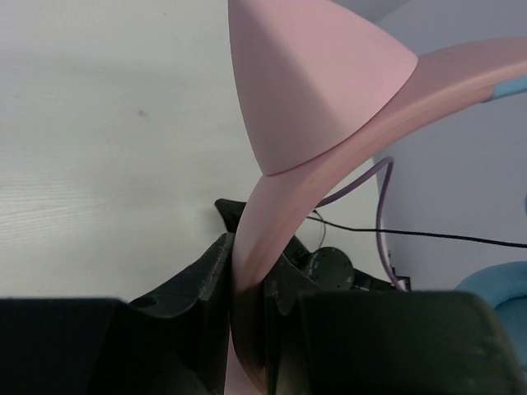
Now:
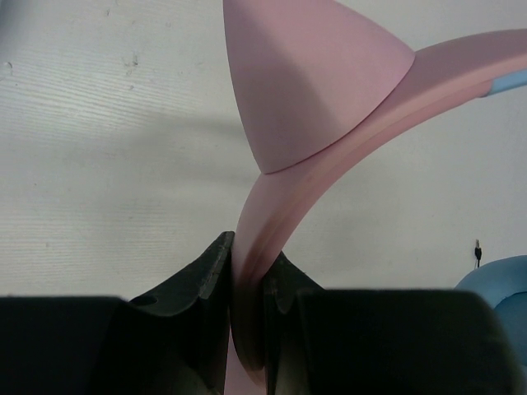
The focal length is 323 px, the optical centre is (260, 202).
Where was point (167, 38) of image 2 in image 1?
[18, 105]
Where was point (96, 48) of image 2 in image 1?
out of view
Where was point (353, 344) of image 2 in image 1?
on the gripper
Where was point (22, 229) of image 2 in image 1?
out of view
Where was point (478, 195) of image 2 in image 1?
hidden
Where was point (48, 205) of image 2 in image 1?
out of view
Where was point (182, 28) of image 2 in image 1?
[28, 97]
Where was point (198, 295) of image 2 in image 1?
on the gripper
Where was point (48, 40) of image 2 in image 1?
out of view
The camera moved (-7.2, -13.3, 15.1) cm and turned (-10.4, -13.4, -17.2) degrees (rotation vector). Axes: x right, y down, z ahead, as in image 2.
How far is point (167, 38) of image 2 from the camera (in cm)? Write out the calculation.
In image 1: (18, 105)
Lens distortion: small
Corrected for the turn = (18, 105) rotated by (10.4, 13.4, 17.2) degrees = (148, -2)
Disparity in y = -2 − 38 = -40 px
Pixels from centre = -2 − 202 = -204 px
Depth = (focal length × move down − pixels from centre × move ahead) ÷ disparity = (323 × (-13.3) − (-204) × 15.1) ÷ (-40) = (-4295.9 − (-3080.4)) ÷ (-40) = -1215.5 ÷ (-40) = 30.4 cm
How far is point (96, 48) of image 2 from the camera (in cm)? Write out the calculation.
In image 1: out of view, so can't triangulate
Depth ≈ 27.8 cm
